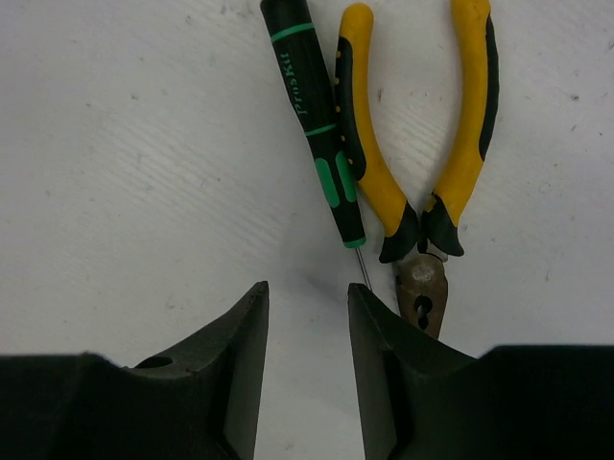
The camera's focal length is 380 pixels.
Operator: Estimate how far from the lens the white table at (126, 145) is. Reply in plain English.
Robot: From where the picture was taken, the white table at (126, 145) is about 15.9 centimetres away.
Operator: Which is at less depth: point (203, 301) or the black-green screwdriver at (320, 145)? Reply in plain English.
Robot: Between point (203, 301) and the black-green screwdriver at (320, 145), the one closer to the camera is the black-green screwdriver at (320, 145).
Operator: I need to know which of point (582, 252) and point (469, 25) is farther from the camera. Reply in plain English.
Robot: Of point (582, 252) and point (469, 25), the one sitting further away is point (582, 252).
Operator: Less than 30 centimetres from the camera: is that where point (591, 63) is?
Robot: yes
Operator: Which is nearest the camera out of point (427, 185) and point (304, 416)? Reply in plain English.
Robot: Between point (427, 185) and point (304, 416), the one more in the foreground is point (427, 185).
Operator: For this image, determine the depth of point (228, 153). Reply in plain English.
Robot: From the look of it, point (228, 153) is 15.7 centimetres from the camera.
